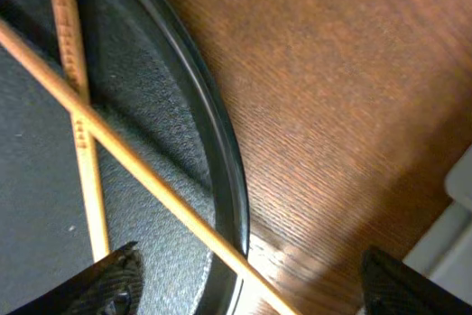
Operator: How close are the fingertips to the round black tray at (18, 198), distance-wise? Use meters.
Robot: 0.124 m
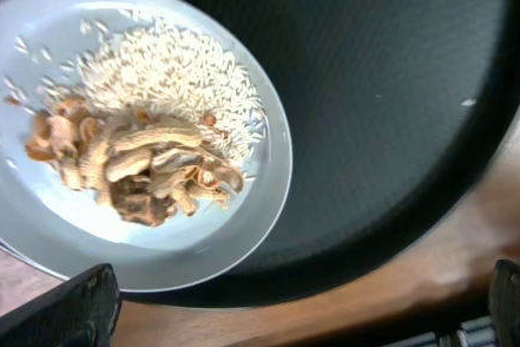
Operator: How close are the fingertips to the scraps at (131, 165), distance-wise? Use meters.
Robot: 0.147 m
